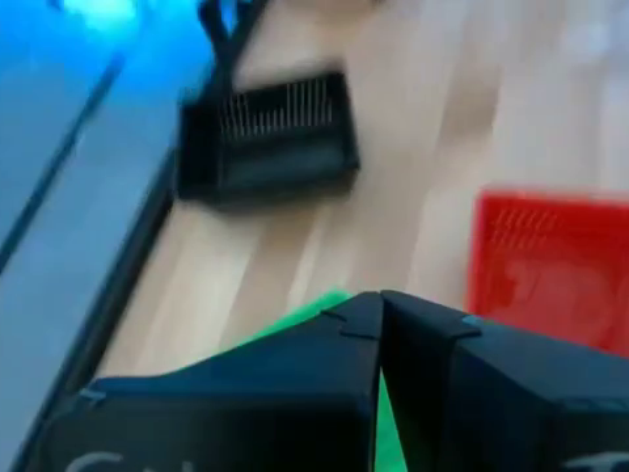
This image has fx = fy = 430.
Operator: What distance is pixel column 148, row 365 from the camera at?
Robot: about 35.6 cm
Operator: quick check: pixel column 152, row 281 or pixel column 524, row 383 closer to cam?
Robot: pixel column 524, row 383
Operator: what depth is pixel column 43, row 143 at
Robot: about 178.3 cm
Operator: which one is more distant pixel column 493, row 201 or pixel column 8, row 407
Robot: pixel column 8, row 407
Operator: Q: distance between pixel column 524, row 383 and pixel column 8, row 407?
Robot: about 167.7 cm
